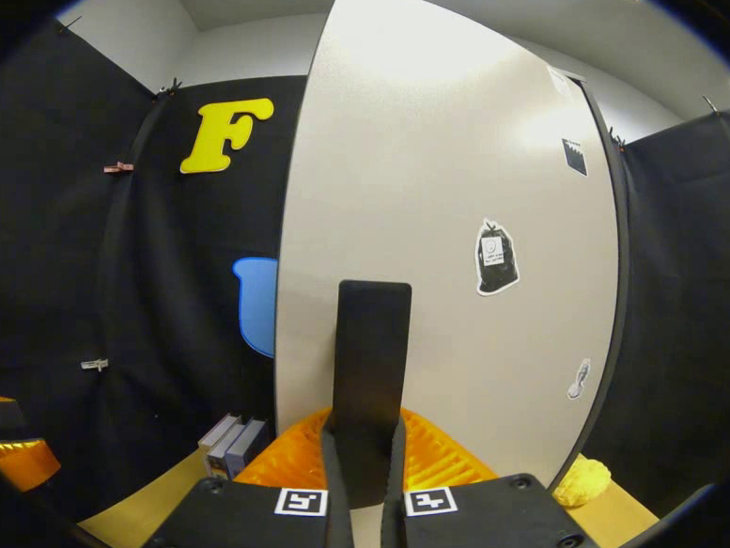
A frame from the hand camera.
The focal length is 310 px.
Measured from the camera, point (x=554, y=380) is 8.2 in away.
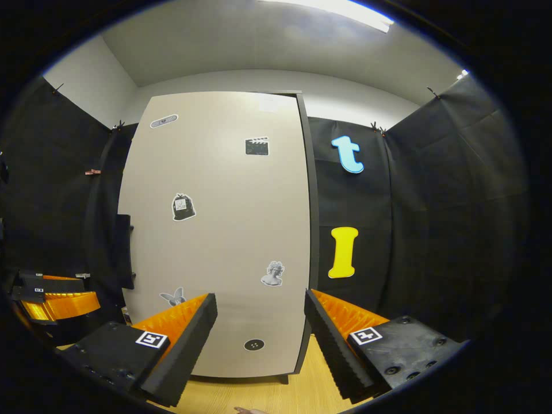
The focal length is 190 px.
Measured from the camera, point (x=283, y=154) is 12.4 in away.
